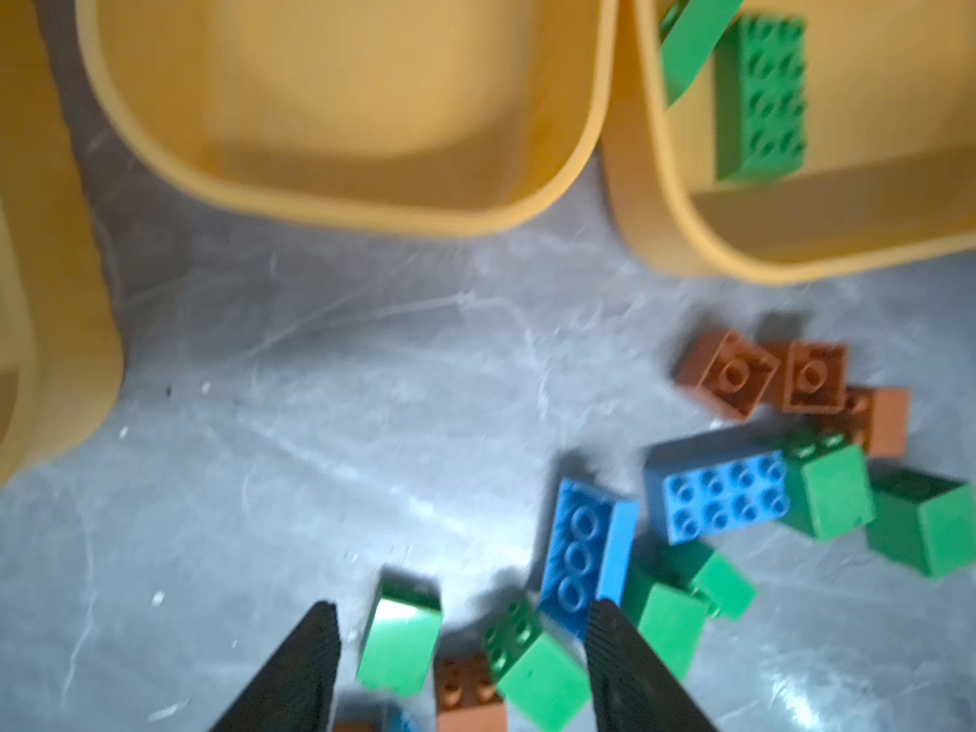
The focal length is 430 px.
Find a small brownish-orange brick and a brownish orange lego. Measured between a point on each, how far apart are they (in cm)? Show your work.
Small brownish-orange brick: pixel (873, 420), depth ≈ 20.8 cm
Brownish orange lego: pixel (472, 720), depth ≈ 19.3 cm
Difference in the image plane ≈ 23.0 cm
Depth difference = 20.8 - 19.3 = 1.5 cm
Distance = sqrt(difference in the image plane^2 + depth difference^2) = sqrt(23.0^2 + 1.5^2) = 23.0 cm
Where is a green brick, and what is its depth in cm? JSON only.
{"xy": [925, 531], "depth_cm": 21.6}
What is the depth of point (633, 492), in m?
0.229
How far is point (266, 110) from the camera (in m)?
0.189
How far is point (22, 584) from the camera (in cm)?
19.3
